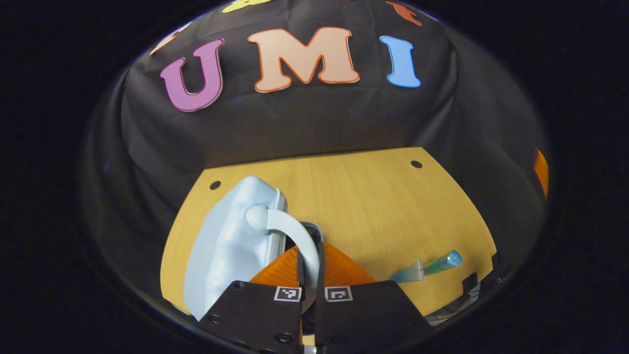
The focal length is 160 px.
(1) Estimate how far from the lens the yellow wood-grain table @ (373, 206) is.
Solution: ~14.1 inches
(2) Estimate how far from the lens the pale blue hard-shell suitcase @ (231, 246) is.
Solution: ~5.0 inches
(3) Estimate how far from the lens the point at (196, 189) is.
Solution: ~17.9 inches
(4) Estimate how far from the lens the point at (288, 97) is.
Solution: ~16.5 inches
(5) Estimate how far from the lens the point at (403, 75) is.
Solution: ~13.7 inches
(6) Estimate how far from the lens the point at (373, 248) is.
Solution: ~10.9 inches
